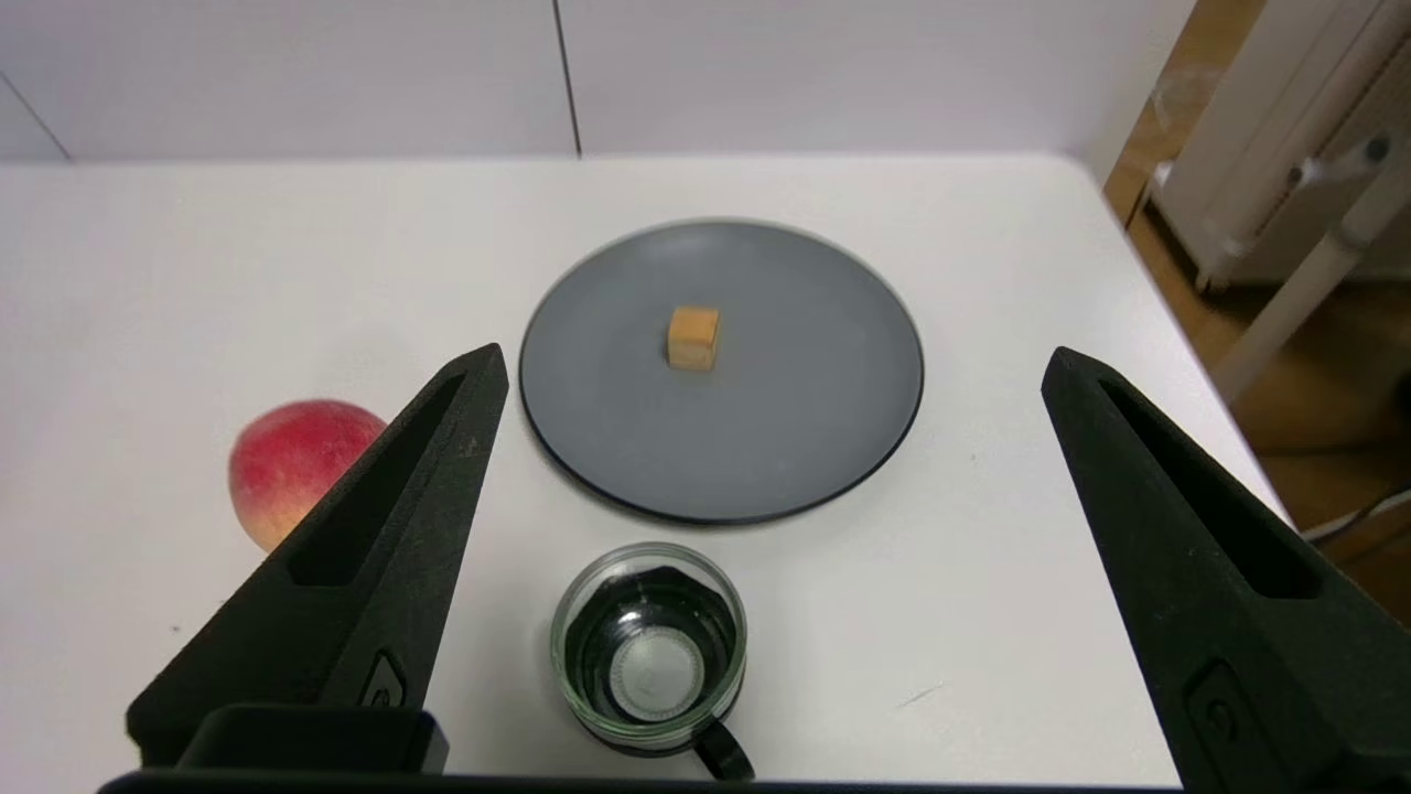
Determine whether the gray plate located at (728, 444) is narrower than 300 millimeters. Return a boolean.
True

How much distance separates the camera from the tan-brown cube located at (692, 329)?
It's roughly 408 millimeters from the lens.

